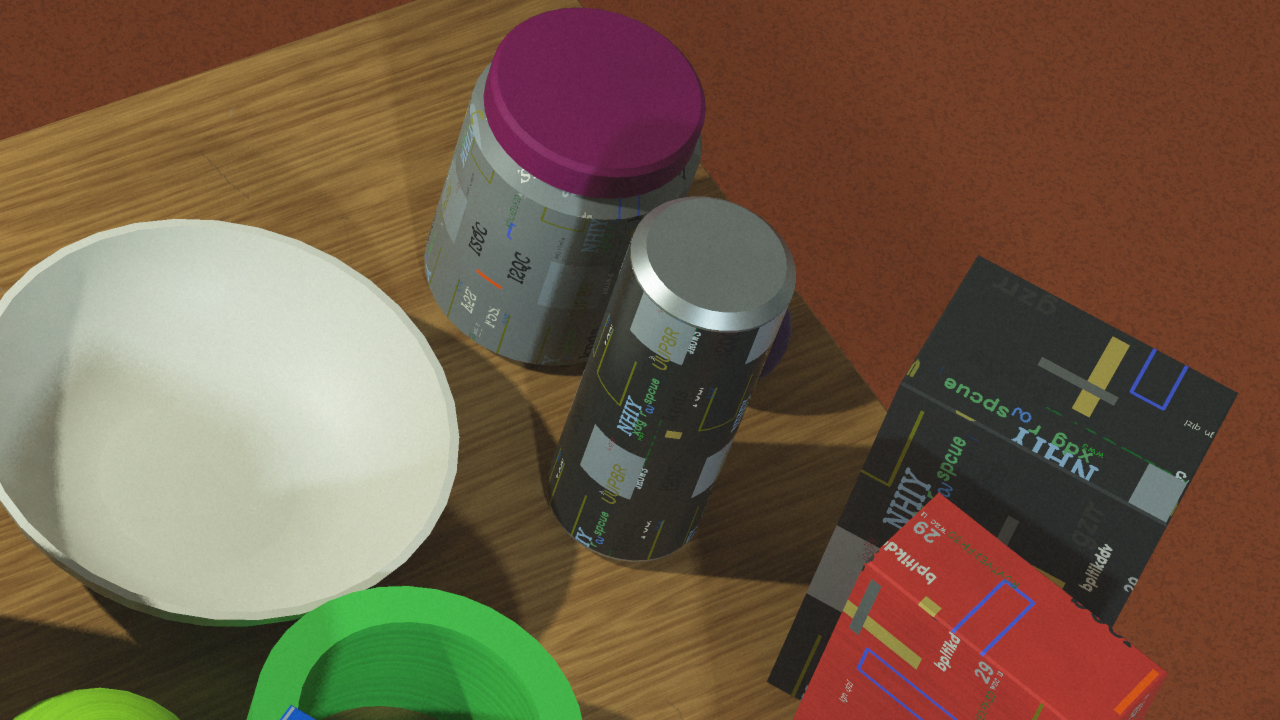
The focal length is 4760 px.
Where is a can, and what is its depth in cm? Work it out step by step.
Position in the image: (669, 377)
Endpoints: (592, 349), (745, 409)
Size in the image = √((745 - 592)² + (409 - 349)²) = 164 px
Actual size ≈ 5.2 cm
Depth = focal length · actual size / size in the image = 4760 · 5.2 / 164 = 150.9 cm
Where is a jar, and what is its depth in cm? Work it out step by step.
Position in the image: (560, 179)
Endpoints: (503, 355), (626, 16)
Size in the image = √((626 - 503)² + (355 - 16)²) = 361 px
Actual size ≈ 12.3 cm
Depth = focal length · actual size / size in the image = 4760 · 12.3 / 361 = 162.2 cm
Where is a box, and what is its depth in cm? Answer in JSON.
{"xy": [1023, 451], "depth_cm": 141.9}
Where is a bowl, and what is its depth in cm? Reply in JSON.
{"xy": [218, 422], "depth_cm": 155.9}
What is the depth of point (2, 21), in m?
2.640
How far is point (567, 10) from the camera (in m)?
1.565
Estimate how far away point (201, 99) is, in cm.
164.6
